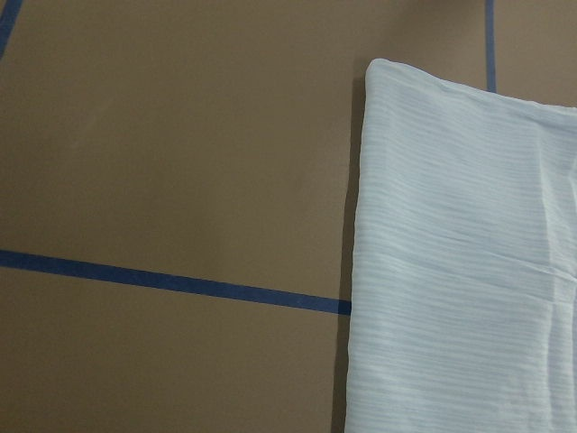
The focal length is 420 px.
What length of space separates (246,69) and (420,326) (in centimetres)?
23.4

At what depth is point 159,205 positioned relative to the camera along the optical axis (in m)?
0.282

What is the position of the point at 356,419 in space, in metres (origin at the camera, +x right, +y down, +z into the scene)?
(0.045, 0.133, 0.278)

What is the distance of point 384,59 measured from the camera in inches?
14.35

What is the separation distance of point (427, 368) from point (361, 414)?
0.196 ft

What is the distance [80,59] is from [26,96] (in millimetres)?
44

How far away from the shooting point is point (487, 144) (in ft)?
1.210

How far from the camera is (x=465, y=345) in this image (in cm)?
31.1

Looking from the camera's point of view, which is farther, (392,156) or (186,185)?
(392,156)

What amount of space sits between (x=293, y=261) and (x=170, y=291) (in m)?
0.085

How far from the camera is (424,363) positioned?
0.299 meters

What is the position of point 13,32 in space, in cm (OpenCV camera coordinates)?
(-19.0, -12.8, 28.7)

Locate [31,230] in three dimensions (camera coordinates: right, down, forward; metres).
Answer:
(-0.159, 0.007, 0.258)

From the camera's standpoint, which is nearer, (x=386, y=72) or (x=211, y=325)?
(x=211, y=325)

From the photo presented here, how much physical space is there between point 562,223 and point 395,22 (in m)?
0.232

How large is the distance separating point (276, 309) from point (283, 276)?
0.076 feet

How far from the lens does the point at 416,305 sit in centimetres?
30.8

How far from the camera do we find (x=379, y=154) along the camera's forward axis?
336 mm

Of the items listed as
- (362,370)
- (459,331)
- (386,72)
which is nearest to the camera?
(362,370)

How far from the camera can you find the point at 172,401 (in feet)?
0.829

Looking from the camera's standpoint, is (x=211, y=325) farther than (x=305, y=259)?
No

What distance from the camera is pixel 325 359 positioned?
0.283m

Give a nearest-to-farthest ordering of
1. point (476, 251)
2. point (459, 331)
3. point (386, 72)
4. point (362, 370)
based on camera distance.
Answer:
point (362, 370) → point (459, 331) → point (476, 251) → point (386, 72)
